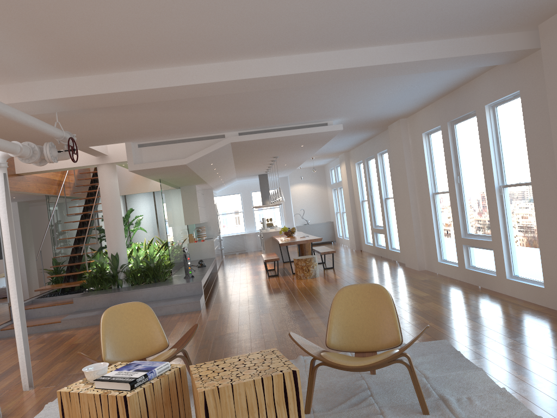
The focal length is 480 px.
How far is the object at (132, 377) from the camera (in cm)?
281.1
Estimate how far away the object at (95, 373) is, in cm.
287.7
